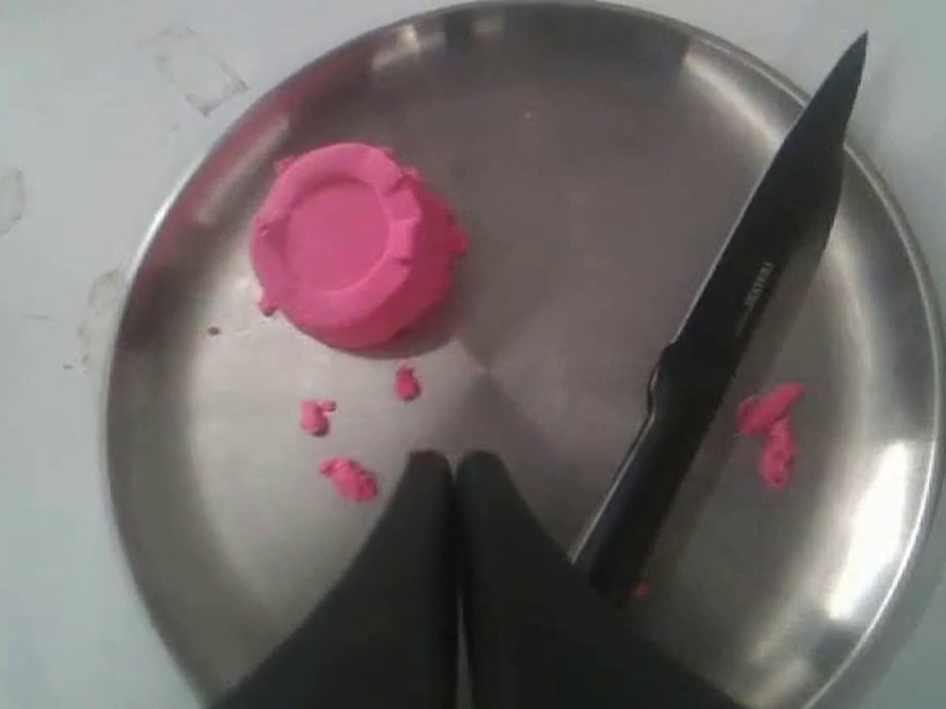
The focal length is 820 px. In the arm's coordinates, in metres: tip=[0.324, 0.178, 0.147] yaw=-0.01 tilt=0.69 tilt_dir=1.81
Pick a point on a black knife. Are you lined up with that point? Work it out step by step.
Black knife: at (746, 300)
Where the gripper would land, going straight down: (511, 581)
Error right in the picture ~ 0.074 m
Error up in the picture ~ 0.084 m
Picture right, in the arm's axes = (cos(yaw), sin(yaw)) = (cos(-0.01), sin(-0.01)) = (1.000, -0.010)
Picture up, in the arm's axes = (-sin(yaw), cos(yaw)) = (0.010, 1.000)
Move = error right * picture right + error up * picture up = 0.074 * (1.000, -0.010) + 0.084 * (0.010, 1.000) = (0.075, 0.083) m
Target = tip + move = (0.324, 0.178) + (0.075, 0.083) = (0.399, 0.261) m
Distance to move = sqrt(0.075**2 + 0.083**2) = 0.112 m
Lined up (within 0.02 m)? 0.112 >= 0.02, so no
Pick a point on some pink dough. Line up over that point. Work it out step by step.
Pink dough: at (350, 243)
Where the gripper would land, going straight down: (511, 581)
Error right in the picture ~ -0.046 m
Error up in the picture ~ 0.099 m
Picture right, in the arm's axes = (cos(yaw), sin(yaw)) = (cos(-0.01), sin(-0.01)) = (1.000, -0.010)
Picture up, in the arm's axes = (-sin(yaw), cos(yaw)) = (0.010, 1.000)
Move = error right * picture right + error up * picture up = -0.046 * (1.000, -0.010) + 0.099 * (0.010, 1.000) = (-0.045, 0.099) m
Target = tip + move = (0.324, 0.178) + (-0.045, 0.099) = (0.279, 0.277) m
Distance to move = sqrt((-0.045)**2 + 0.099**2) = 0.109 m
Lined up before moving (within 0.02 m)? 0.109 >= 0.02, so no
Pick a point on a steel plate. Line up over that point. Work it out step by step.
Steel plate: at (570, 159)
Where the gripper would land, going straight down: (511, 581)
Error right in the picture ~ 0.022 m
Error up in the picture ~ 0.139 m
Picture right, in the arm's axes = (cos(yaw), sin(yaw)) = (cos(-0.01), sin(-0.01)) = (1.000, -0.010)
Picture up, in the arm's axes = (-sin(yaw), cos(yaw)) = (0.010, 1.000)
Move = error right * picture right + error up * picture up = 0.022 * (1.000, -0.010) + 0.139 * (0.010, 1.000) = (0.023, 0.139) m
Target = tip + move = (0.324, 0.178) + (0.023, 0.139) = (0.347, 0.317) m
Distance to move = sqrt(0.023**2 + 0.139**2) = 0.141 m
Lined up before moving (within 0.02 m)? 0.141 >= 0.02, so no
